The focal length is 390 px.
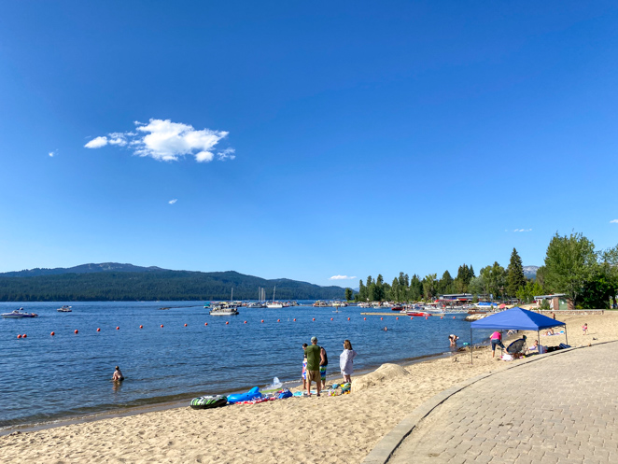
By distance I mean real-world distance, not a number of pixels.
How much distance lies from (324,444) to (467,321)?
76724mm

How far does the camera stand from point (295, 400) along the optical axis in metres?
12.7

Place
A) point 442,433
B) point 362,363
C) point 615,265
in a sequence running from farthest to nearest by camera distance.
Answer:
1. point 615,265
2. point 362,363
3. point 442,433

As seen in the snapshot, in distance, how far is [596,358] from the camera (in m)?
16.0

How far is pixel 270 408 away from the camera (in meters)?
11.5

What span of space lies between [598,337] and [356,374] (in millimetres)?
18312

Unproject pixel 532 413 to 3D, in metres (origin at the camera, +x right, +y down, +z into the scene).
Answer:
(4.66, 3.77, 8.09)

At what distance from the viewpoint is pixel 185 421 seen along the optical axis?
1088cm

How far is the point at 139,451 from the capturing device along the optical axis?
7.96m

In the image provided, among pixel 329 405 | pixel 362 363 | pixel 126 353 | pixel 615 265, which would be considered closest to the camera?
pixel 329 405

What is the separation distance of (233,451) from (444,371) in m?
13.1

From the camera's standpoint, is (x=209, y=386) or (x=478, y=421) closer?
(x=478, y=421)

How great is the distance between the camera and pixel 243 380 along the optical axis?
843 inches

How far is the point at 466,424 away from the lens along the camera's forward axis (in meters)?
7.39

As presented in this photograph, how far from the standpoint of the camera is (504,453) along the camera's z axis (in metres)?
5.86

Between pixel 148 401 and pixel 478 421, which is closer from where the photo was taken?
pixel 478 421

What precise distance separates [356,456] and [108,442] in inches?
244

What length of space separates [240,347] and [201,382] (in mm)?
16879

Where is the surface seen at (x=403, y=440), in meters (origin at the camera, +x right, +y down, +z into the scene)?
(1.64, 3.60, 6.71)

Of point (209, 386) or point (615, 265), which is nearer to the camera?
point (209, 386)

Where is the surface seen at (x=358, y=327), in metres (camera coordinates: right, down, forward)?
(8.41, 16.34, 66.69)

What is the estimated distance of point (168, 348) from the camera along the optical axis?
37.5 metres

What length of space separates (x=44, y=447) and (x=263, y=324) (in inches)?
2778
